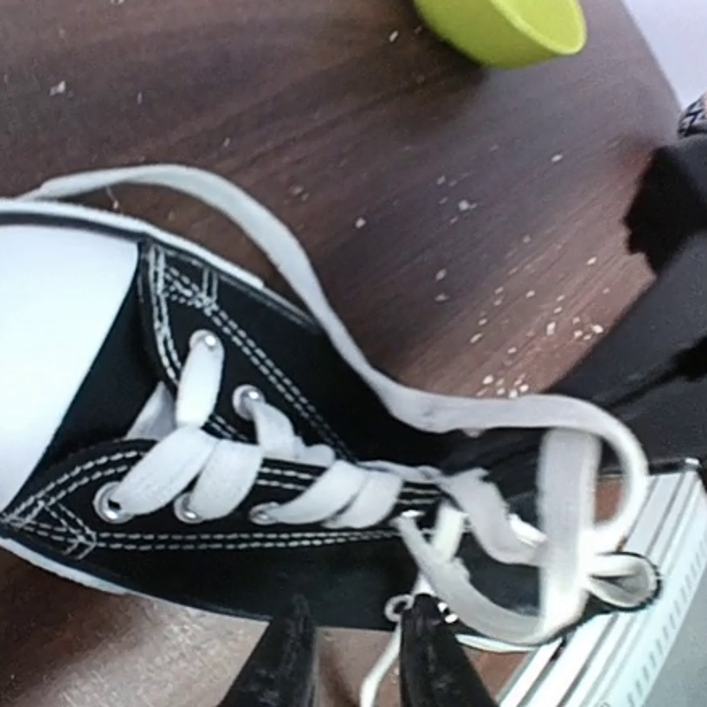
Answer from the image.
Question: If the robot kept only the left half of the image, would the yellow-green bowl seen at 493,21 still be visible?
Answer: no

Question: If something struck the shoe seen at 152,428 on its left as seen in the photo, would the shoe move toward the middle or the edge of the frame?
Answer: the middle

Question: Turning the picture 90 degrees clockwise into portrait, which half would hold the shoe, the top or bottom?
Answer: top

